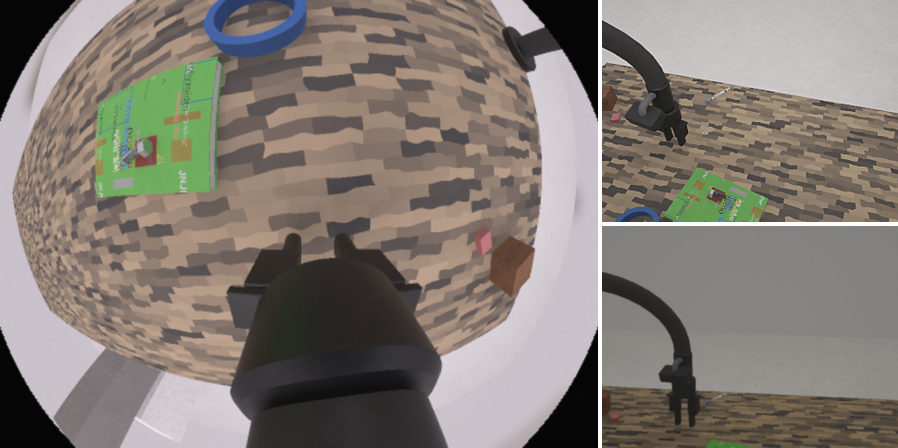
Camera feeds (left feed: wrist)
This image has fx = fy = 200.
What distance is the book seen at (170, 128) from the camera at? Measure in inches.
Around 5.4 in.

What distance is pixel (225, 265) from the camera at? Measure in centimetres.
Around 19.0 cm.

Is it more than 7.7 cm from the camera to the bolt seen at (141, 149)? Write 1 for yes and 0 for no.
1

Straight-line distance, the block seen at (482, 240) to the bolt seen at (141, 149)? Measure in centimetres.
Around 37.2 cm.

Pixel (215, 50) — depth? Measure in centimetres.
Around 12.7 cm.

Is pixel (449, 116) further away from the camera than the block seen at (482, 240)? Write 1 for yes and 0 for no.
0

